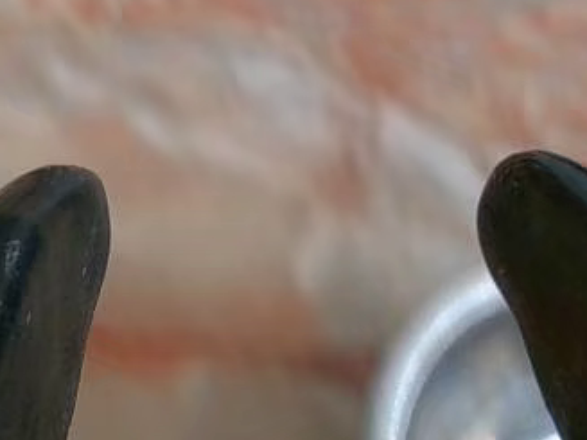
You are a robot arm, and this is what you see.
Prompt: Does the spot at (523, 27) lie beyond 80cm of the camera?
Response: No

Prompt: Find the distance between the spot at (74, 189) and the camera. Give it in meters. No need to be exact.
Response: Depth: 0.09m.

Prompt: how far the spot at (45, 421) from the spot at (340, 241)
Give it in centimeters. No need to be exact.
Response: Straight line: 15cm.

